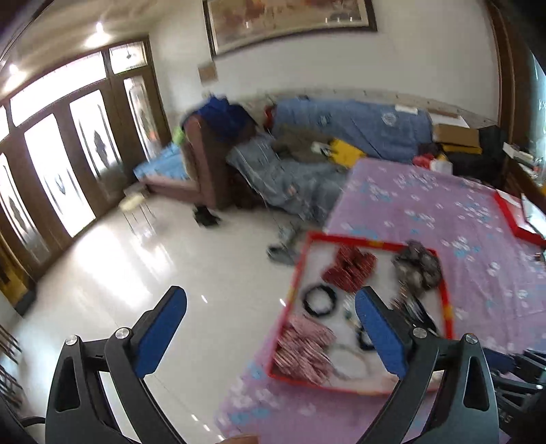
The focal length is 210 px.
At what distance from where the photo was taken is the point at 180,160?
2233mm

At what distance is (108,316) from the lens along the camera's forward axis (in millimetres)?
1166

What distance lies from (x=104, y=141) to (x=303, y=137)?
2754 millimetres

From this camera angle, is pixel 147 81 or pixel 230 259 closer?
pixel 230 259

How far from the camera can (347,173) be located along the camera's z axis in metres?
1.361

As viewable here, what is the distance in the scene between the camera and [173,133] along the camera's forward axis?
3.108 meters

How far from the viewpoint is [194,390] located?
778 millimetres

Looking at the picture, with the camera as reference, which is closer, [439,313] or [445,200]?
[439,313]

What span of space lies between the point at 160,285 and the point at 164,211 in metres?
1.092

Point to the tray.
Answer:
(447,307)

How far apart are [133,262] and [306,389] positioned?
1.923m

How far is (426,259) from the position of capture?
0.279 m

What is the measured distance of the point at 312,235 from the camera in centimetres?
39.1

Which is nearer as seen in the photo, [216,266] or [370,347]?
[370,347]

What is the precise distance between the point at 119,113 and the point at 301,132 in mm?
2708

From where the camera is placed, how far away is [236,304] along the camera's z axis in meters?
1.188

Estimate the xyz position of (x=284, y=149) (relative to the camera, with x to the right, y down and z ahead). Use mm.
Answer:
(110, -668, 1692)

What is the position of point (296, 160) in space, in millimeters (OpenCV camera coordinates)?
(198, -548, 1625)
